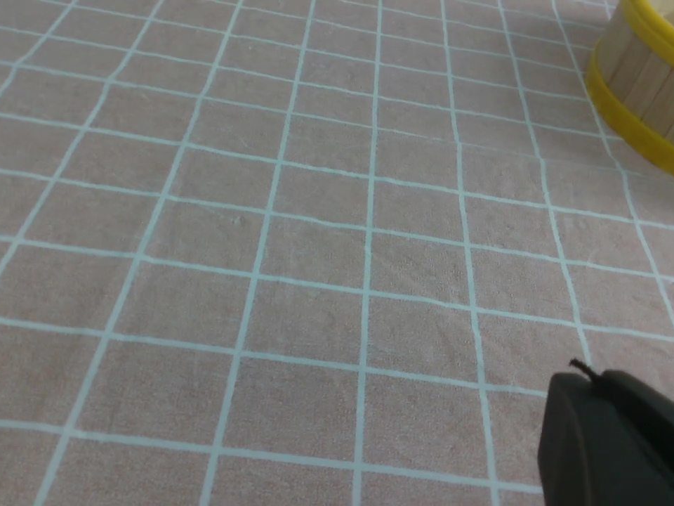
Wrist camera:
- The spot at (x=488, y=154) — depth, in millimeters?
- Around 384 mm
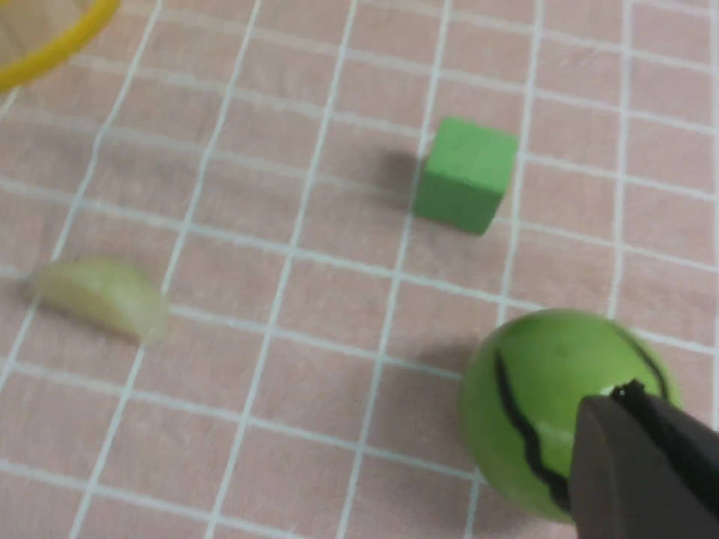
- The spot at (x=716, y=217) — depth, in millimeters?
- Around 336 mm
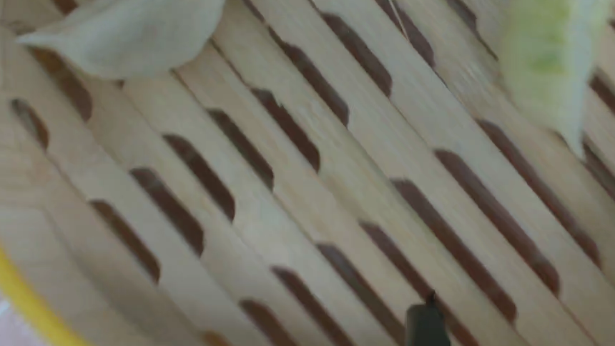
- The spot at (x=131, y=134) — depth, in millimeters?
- Around 198 mm
